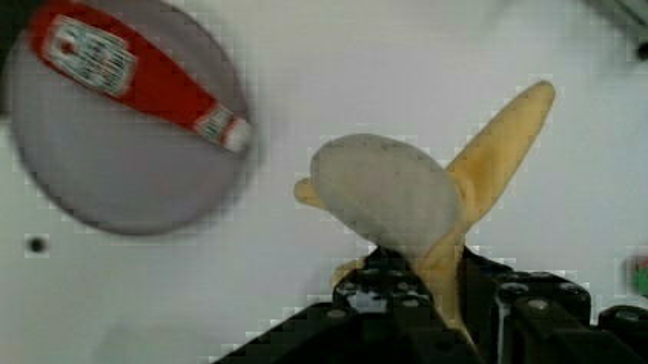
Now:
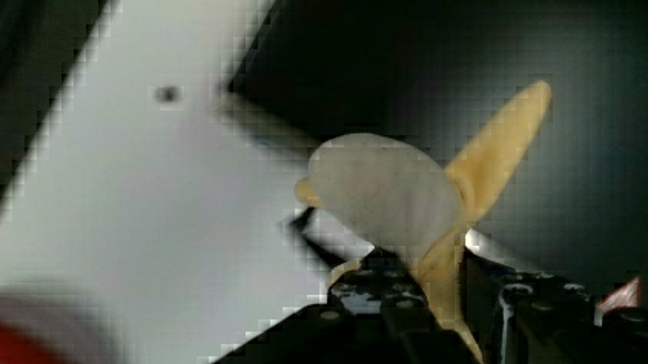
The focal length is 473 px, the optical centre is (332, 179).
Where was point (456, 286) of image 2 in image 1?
moved
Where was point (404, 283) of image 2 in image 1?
on the gripper
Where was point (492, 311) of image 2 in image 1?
on the gripper
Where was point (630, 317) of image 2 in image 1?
on the gripper
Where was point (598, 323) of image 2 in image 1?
on the gripper
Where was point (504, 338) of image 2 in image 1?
on the gripper
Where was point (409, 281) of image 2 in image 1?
on the gripper
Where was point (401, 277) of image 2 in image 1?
on the gripper
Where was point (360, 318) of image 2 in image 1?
on the gripper
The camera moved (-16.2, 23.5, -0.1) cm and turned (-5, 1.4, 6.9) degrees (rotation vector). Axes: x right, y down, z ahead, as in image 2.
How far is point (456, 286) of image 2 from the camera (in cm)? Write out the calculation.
Same point in image 1: it moved, so can't triangulate
Depth by eye ≈ 15.9 cm
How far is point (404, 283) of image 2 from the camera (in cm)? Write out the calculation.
Same point in image 1: it moves with the camera, so can't triangulate
Depth by eye ≈ 12.9 cm
